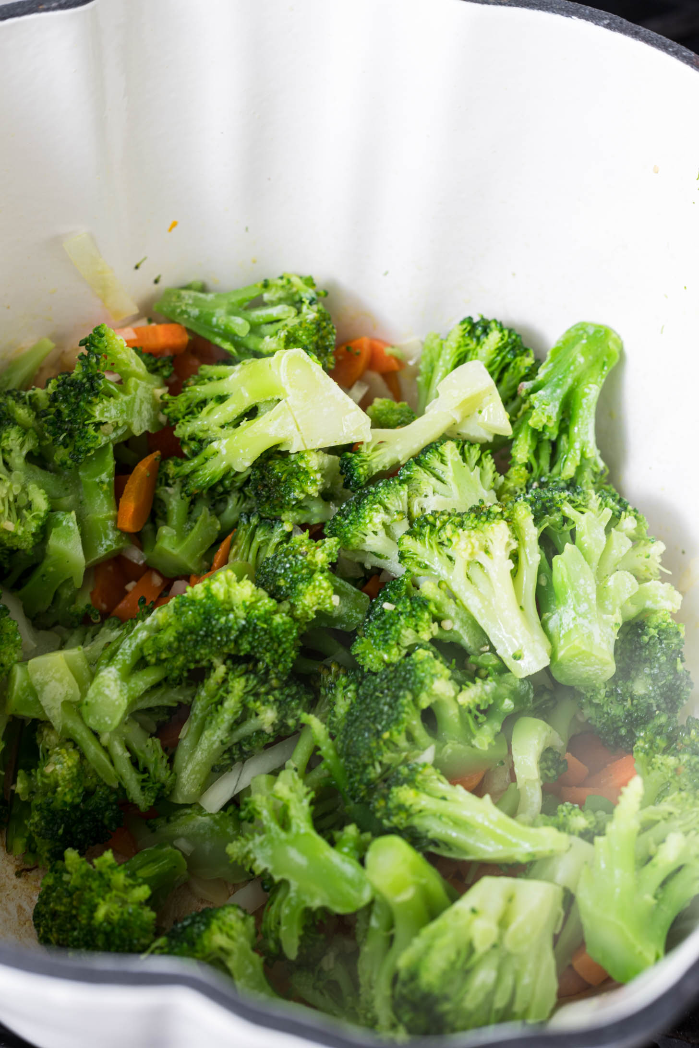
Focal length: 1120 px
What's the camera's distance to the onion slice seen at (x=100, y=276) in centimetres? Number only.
35.4
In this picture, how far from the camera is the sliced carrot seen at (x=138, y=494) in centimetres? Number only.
34.1
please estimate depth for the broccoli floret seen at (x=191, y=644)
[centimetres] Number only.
29.6
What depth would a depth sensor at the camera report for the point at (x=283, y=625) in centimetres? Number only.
29.7
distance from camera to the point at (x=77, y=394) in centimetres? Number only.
33.0
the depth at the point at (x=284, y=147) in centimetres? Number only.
35.6
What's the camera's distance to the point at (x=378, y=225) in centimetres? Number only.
36.8
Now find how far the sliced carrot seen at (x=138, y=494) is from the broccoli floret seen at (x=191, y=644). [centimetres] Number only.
6.4
